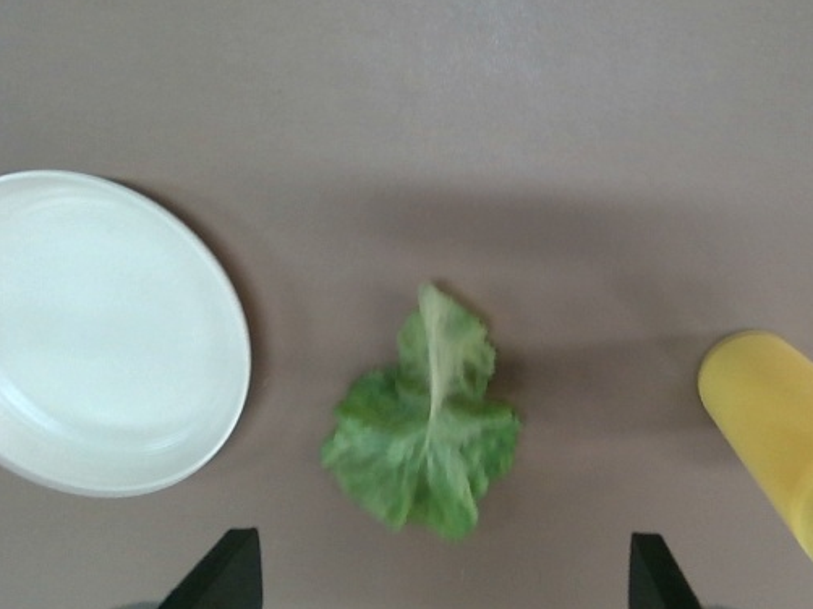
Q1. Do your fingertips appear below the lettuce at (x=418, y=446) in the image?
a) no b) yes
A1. b

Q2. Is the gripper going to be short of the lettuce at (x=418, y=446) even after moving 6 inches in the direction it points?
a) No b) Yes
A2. b

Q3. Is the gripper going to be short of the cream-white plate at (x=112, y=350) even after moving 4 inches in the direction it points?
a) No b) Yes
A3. b

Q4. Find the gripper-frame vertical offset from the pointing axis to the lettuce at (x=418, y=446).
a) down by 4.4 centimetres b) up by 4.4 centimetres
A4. a

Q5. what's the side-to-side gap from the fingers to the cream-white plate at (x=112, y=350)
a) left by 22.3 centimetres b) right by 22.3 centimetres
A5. a

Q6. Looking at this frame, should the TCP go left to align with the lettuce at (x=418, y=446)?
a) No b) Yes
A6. b

